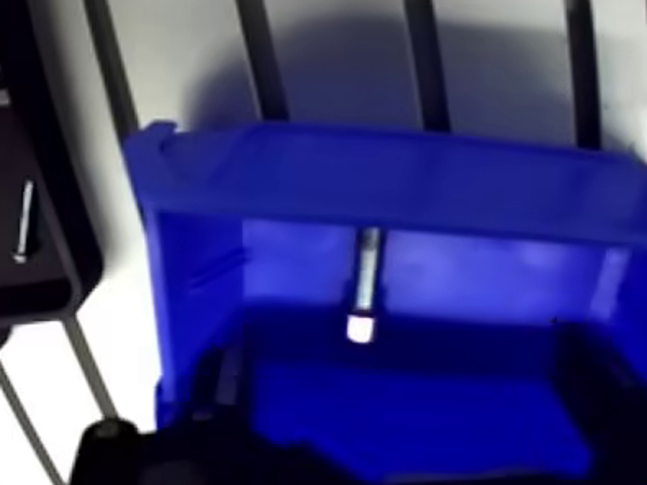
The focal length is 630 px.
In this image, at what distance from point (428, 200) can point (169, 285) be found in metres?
0.088

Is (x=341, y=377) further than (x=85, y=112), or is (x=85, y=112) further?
(x=341, y=377)

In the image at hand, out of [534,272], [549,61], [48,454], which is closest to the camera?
[549,61]

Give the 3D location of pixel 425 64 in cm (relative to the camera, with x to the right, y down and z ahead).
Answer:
(3.2, -5.6, 19.1)

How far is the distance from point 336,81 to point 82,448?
131mm

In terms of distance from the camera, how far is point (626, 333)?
197 mm

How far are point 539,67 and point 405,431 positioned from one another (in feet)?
0.411

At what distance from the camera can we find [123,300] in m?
0.231

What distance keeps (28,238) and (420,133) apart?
14.3cm

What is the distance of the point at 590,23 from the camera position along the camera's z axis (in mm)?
177

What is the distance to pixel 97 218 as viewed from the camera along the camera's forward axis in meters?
0.218

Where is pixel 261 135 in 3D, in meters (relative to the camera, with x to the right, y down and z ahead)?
(-0.018, -0.031, 0.180)

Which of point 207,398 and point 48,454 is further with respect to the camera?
point 48,454

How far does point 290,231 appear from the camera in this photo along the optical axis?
213 millimetres

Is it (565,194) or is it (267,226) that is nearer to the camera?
(565,194)

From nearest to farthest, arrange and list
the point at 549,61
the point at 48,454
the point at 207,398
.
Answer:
the point at 207,398 < the point at 549,61 < the point at 48,454

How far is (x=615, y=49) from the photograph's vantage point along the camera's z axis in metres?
0.178

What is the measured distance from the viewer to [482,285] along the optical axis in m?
0.215

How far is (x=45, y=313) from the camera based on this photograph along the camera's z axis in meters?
0.216

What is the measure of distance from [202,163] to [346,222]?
47mm

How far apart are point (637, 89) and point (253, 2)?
0.126 metres

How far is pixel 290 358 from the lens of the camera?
228 millimetres

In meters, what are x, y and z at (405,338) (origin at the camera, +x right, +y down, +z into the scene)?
(0.030, 0.034, 0.224)
